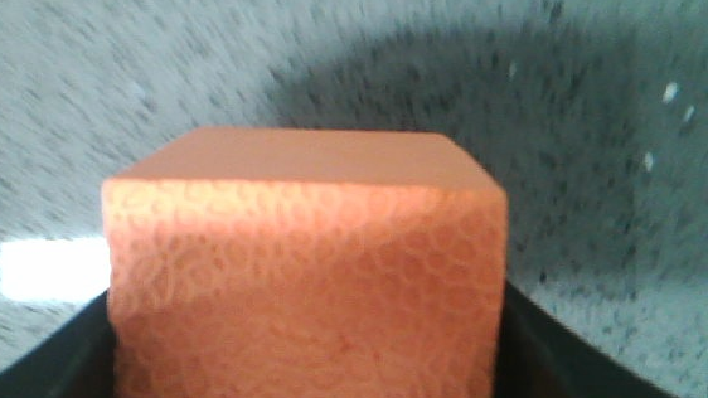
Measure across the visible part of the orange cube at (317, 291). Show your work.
Real size ≈ 5.7 cm
Edge pixels: (110, 291), (503, 291)
Apparent size = 503 − 110 = 393 px
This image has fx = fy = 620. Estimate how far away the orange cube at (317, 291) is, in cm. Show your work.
Distance = focal length × real size ÷ apparent size = 620 × 5.7 ÷ 393 = 9.0 cm
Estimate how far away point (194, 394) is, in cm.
7.8
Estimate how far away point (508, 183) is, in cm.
17.3
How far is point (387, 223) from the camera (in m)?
0.088
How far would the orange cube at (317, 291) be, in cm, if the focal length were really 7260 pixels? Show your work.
Distance = focal length × real size ÷ apparent size = 7260 × 5.7 ÷ 393 = 105.3 cm
